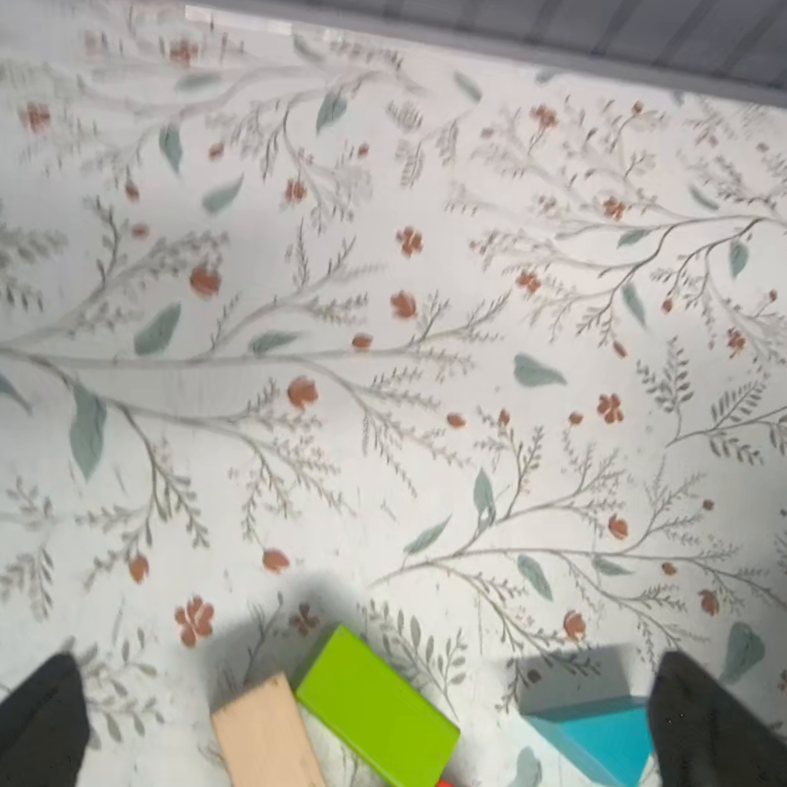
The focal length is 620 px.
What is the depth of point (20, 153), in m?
0.319
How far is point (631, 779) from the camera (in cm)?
24.1
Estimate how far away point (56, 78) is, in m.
0.342
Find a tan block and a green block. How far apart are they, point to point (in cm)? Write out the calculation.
Tan block: pixel (264, 737), depth ≈ 22.0 cm
Green block: pixel (374, 711), depth ≈ 23.0 cm
Gap in the image plane ≈ 4.0 cm
Depth gap = 23.0 − 22.0 = 1.0 cm
Total distance = √(gap in the image plane² + depth gap²) = √(4.0² + 1.0²) = 4.1 cm
